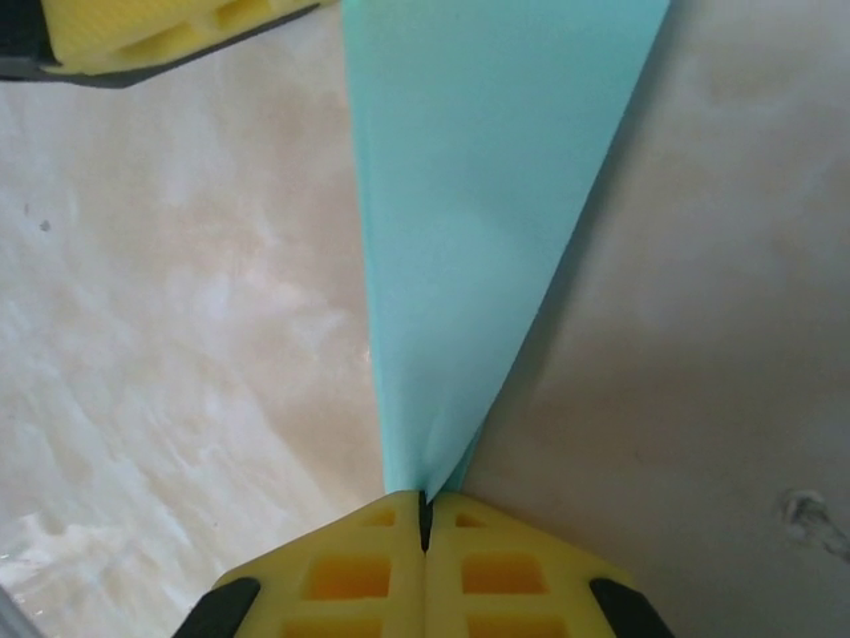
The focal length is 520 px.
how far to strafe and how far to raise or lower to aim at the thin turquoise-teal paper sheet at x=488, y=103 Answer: Shift 0.8 cm right and 6.9 cm up.
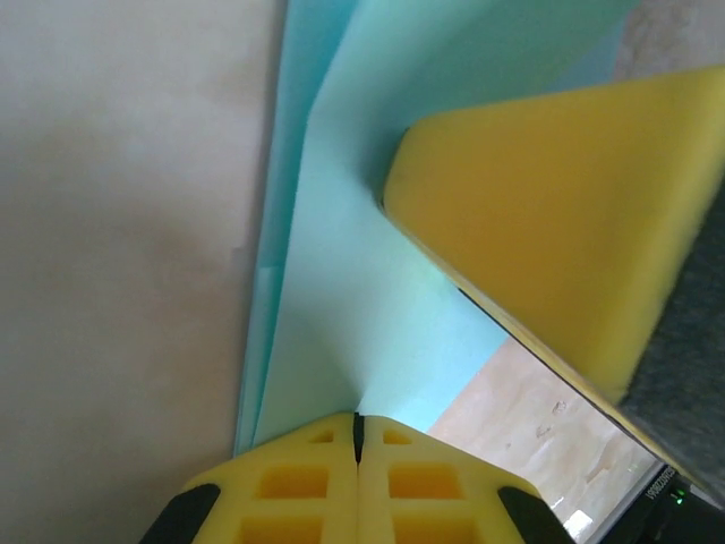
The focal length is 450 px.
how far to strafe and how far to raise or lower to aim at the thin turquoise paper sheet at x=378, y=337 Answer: Shift 0.4 cm right and 2.1 cm up.
